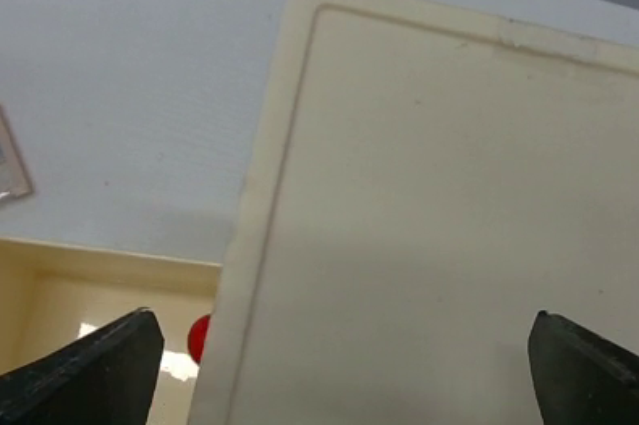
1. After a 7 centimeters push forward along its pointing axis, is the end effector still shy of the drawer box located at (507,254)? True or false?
False
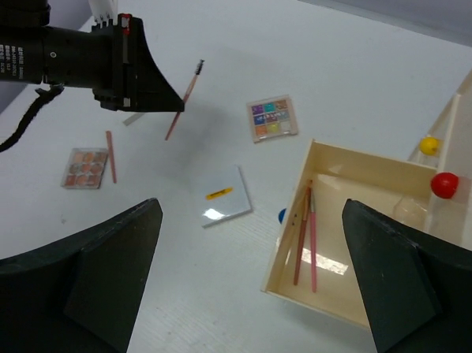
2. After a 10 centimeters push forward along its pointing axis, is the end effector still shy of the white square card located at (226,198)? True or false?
True
